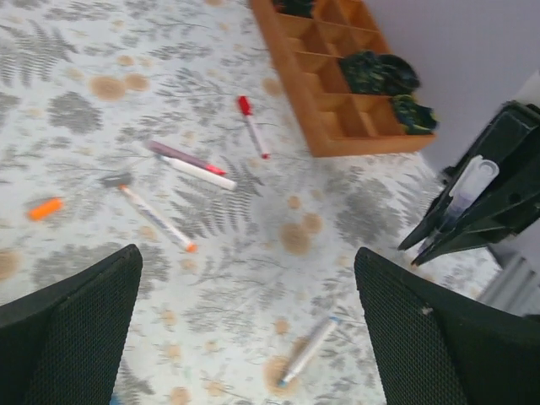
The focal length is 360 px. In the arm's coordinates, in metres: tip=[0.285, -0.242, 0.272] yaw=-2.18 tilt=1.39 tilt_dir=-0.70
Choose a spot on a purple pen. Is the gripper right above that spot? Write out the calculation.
Purple pen: at (157, 148)
Going straight down, the gripper lands at: (141, 339)
Gap right in the picture: about -0.015 m, ignoring height (the point only appears right of the landing spot because of the viewpoint)
Gap up in the picture: about 0.224 m
Picture right, in the arm's axes = (cos(yaw), sin(yaw)) = (cos(-2.18), sin(-2.18)) = (-0.572, -0.820)
Picture up, in the arm's axes = (-sin(yaw), cos(yaw)) = (0.820, -0.572)
Move = gap right * picture right + gap up * picture up = -0.015 * (-0.572, -0.820) + 0.224 * (0.820, -0.572) = (0.192, -0.116) m
Goal = tip + move = (0.285, -0.242) + (0.192, -0.116) = (0.477, -0.358) m
Distance to move = sqrt(0.192^2 + (-0.116)^2) = 0.224 m
Lined up (within 0.02 m)? 0.224 >= 0.02, so no
